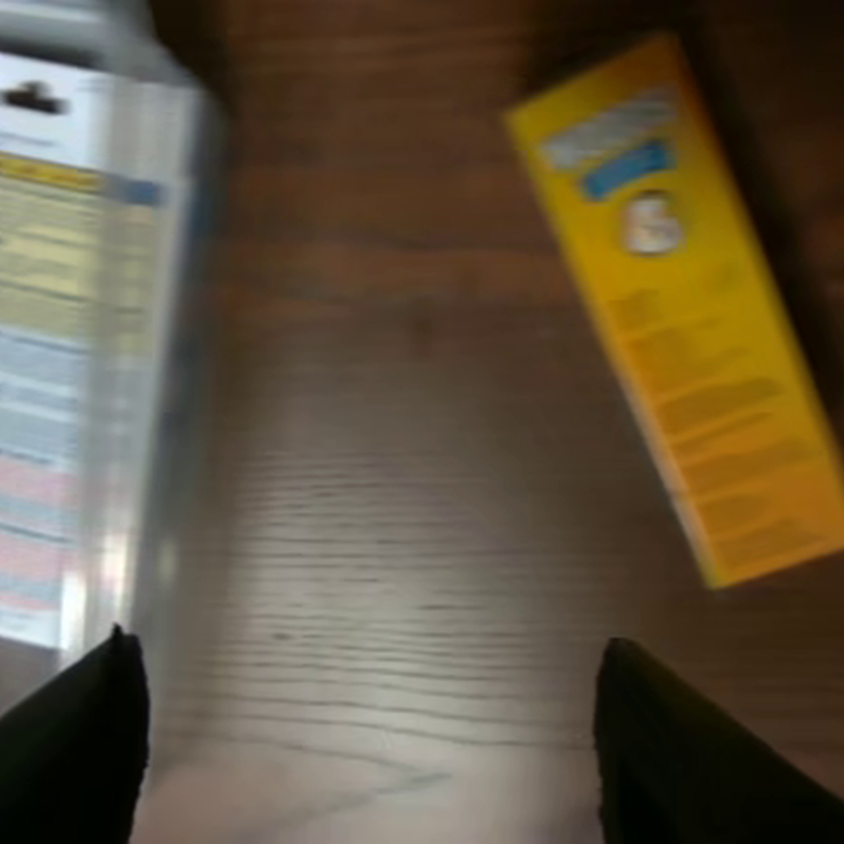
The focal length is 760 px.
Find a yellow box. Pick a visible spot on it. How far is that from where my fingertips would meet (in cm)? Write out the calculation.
Where the fingertips would meet: pixel (369, 697), depth ≈ 9.5 cm
Yellow box: pixel (615, 137), depth ≈ 18.6 cm
Ahead = object depth - fingertip depth = 18.6 - 9.5 = 9.1 cm
Right of the fingertips ≈ 6.0 cm
Down from the fingertips ≈ -10.4 cm
Distance = √(ahead² + right² + down²) = √(9.1² + 6.0² + (-10.4)²) = 15.1 cm
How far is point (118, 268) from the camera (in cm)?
23.5
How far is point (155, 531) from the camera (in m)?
0.287
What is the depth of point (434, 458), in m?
0.270
